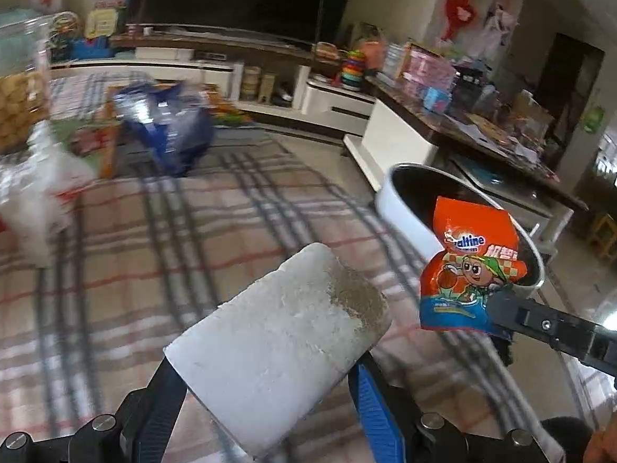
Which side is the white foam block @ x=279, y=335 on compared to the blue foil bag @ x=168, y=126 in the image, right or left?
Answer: Right.
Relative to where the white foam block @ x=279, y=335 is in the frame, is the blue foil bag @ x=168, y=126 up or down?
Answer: Up.
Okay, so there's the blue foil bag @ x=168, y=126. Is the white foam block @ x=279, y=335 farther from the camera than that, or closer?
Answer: Closer.
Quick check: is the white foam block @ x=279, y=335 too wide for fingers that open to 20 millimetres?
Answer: Yes.
